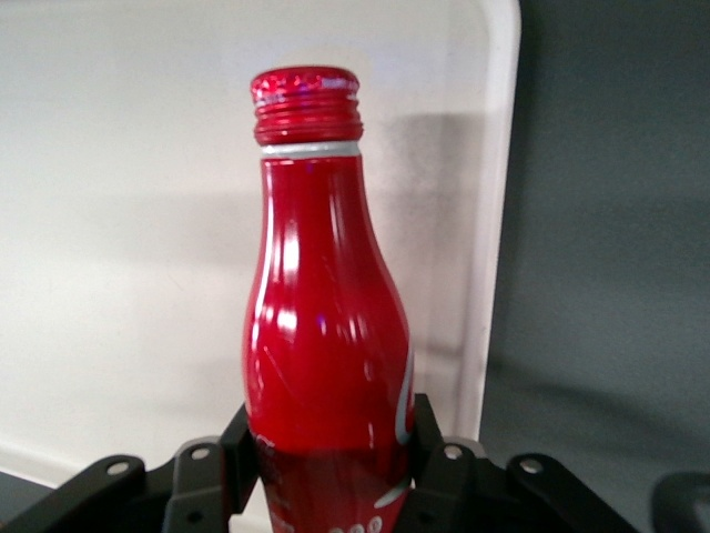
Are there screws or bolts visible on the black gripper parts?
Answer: Yes, there are.
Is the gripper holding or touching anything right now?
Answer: Yes, its black jaws are closed around a shiny red bottle.
distance from camera to the bottle at <324, 334>? No need to be exact. Spell it out.
Answer: Eleven centimetres.
Verify: the point at <641, 339> has smaller depth from the camera than the point at <227, 205>.
Answer: Yes.
What is the distance between the camera and the point at <286, 267>? No need to be exact. Spell it out.
Answer: Eleven centimetres.
What distance is the point at <690, 203> from the camera at? No need to be exact. Spell it out.
Answer: Fourteen centimetres.
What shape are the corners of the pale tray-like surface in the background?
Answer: Rounded
